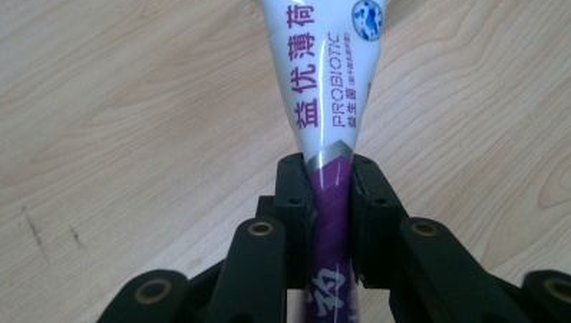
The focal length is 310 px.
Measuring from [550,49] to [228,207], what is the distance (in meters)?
0.247

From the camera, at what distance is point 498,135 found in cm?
20.0

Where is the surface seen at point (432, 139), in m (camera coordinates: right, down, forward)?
(0.097, -0.014, 0.202)

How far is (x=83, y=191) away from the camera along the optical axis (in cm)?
20.7

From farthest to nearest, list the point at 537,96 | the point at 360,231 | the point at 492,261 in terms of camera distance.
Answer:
1. the point at 537,96
2. the point at 492,261
3. the point at 360,231

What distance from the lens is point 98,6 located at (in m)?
0.242

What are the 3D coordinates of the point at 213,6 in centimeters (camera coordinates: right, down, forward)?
(-5.5, -11.7, 23.6)

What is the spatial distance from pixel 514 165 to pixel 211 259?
20.1 cm

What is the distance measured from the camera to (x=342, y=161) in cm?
9.1

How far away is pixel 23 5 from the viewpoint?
9.67 inches

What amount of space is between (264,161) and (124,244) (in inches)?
4.04

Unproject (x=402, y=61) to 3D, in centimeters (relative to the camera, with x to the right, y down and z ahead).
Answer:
(8.2, -7.1, 21.7)

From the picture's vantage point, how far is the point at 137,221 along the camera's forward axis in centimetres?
20.0

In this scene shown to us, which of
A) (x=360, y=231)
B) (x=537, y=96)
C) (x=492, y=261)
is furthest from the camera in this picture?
(x=537, y=96)

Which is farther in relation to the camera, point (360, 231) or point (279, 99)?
point (279, 99)

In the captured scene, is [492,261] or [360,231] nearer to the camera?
[360,231]

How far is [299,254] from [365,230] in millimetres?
18

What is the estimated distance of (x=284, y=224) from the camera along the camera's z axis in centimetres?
7.8

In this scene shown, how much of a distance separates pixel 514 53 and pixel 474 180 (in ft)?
0.323

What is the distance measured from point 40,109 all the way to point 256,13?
169 mm

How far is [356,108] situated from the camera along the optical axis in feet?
0.301

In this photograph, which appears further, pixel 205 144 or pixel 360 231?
pixel 205 144

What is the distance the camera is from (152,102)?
220mm
